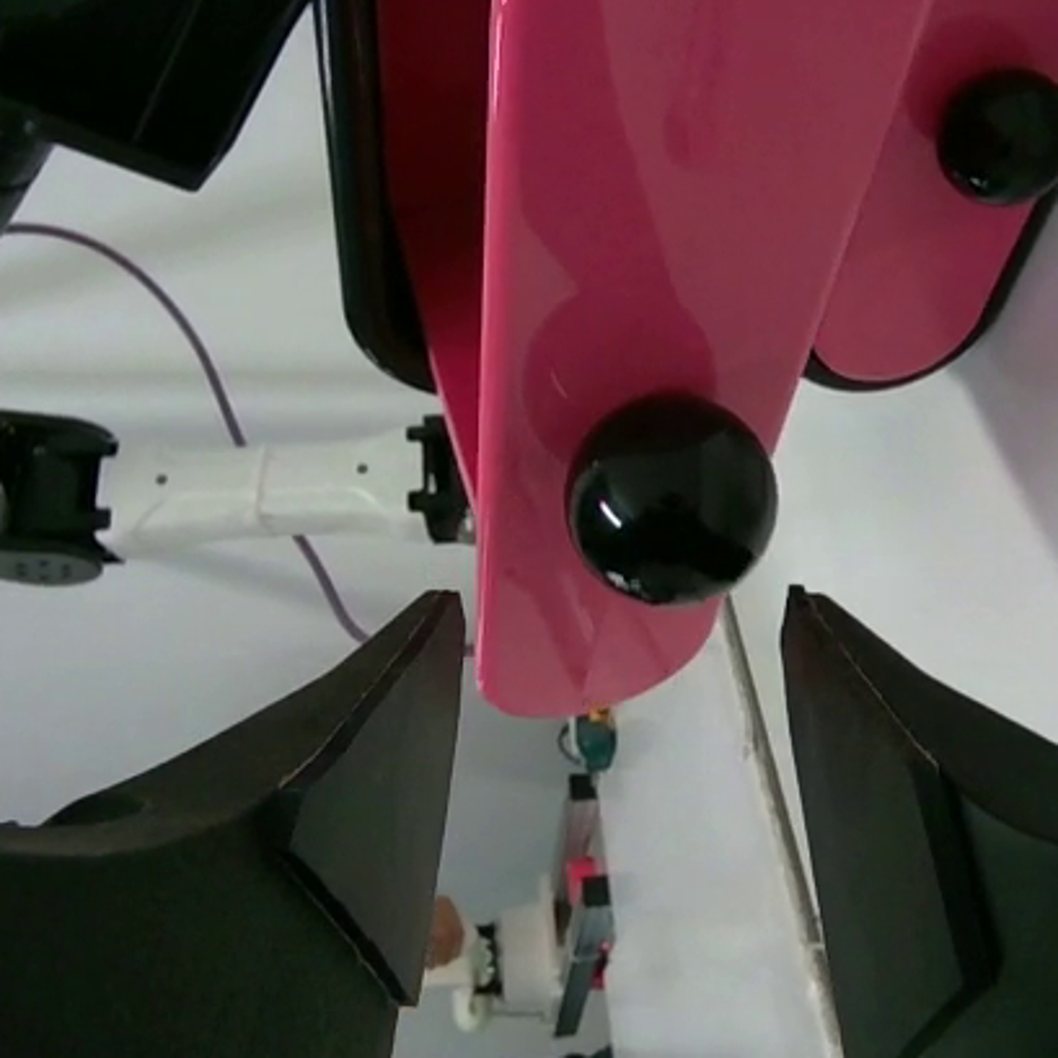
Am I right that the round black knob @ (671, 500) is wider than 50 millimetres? No
